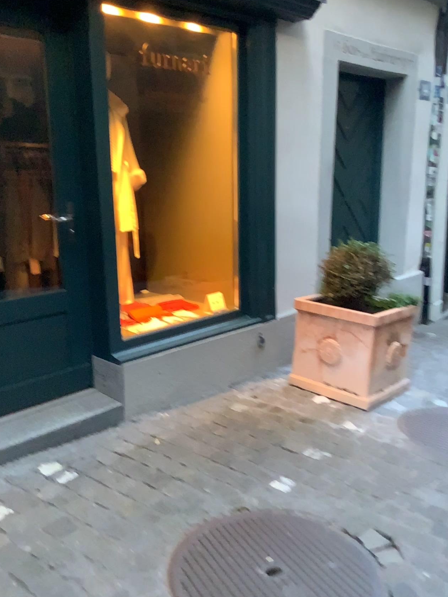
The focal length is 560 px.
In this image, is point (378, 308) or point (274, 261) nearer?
point (378, 308)

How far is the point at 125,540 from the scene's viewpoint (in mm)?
2024

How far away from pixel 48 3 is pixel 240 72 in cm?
123

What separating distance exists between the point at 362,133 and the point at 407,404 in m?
2.37

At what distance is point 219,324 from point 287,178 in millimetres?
1063

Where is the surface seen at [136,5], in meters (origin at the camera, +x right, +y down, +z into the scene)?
(-0.43, -1.45, 2.73)

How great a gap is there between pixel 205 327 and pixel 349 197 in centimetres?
204

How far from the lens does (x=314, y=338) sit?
346cm

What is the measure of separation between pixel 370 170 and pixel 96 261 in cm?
282

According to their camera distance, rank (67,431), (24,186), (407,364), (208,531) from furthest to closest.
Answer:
(407,364)
(24,186)
(67,431)
(208,531)

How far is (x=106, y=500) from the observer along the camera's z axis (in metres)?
2.26

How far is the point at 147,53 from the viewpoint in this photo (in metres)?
2.83

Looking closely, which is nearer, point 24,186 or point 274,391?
point 274,391

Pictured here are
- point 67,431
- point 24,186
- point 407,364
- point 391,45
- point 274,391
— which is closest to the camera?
point 67,431

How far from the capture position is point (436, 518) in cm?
223

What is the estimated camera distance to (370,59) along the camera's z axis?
4.18 meters

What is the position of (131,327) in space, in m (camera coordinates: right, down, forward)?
(-0.53, 0.16, 3.20)

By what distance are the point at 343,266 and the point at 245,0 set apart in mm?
1579

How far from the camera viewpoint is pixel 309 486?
7.98ft

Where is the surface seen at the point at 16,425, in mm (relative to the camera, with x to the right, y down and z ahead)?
(-1000, 614, 2718)

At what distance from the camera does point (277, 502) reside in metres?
2.30

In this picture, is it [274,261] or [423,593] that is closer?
[423,593]

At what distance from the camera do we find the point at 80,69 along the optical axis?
2.76 meters
